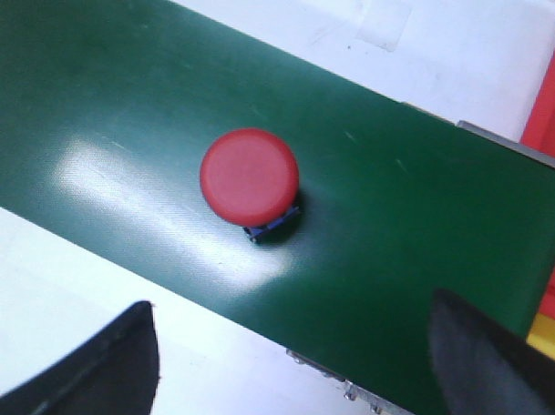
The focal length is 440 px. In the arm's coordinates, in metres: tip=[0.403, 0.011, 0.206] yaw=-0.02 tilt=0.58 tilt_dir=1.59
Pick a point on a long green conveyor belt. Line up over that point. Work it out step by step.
Long green conveyor belt: at (120, 90)
Going straight down, the gripper lands at: (301, 319)
Gap right in the picture ≈ -0.099 m
Gap up in the picture ≈ 0.130 m
Picture right, in the arm's axes = (cos(yaw), sin(yaw)) = (cos(-0.02), sin(-0.02)) = (1.000, -0.020)
Picture up, in the arm's axes = (-sin(yaw), cos(yaw)) = (0.020, 1.000)
Move = gap right × picture right + gap up × picture up = -0.099 × (1.000, -0.020) + 0.130 × (0.020, 1.000) = (-0.096, 0.132) m
Target = tip + move = (0.403, 0.011) + (-0.096, 0.132) = (0.307, 0.143) m
Distance to move = √((-0.096)² + 0.132²) = 0.163 m
Lined up to begin with (within 0.02 m)? 0.163 ≥ 0.02, so no
